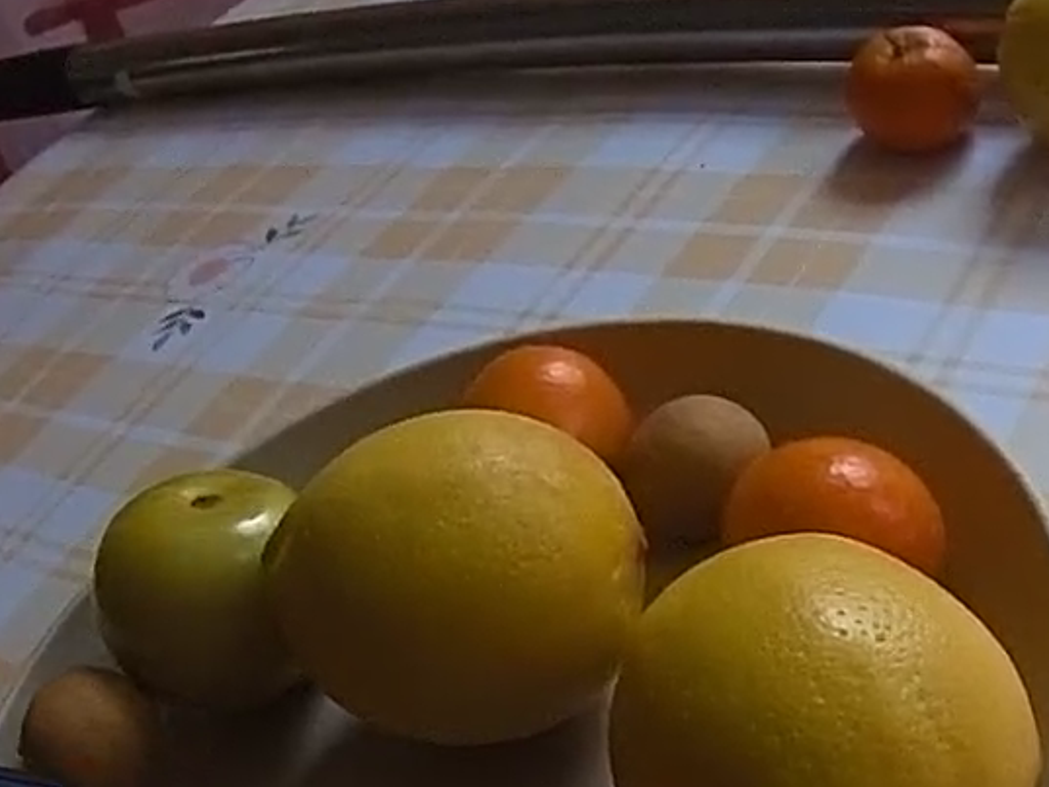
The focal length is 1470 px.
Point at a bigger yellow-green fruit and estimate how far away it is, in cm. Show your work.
Location: (452, 579)
Edges: (300, 660), (626, 497)
Size in pixels = sqrt((626 - 300)^2 + (660 - 497)^2) = 364 px
True size ≈ 6.0 cm
Depth = focal length * true size / size in pixels = 1470 * 6.0 / 364 = 24.2 cm
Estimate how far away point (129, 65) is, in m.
0.568
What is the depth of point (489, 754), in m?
0.259
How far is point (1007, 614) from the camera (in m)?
0.224
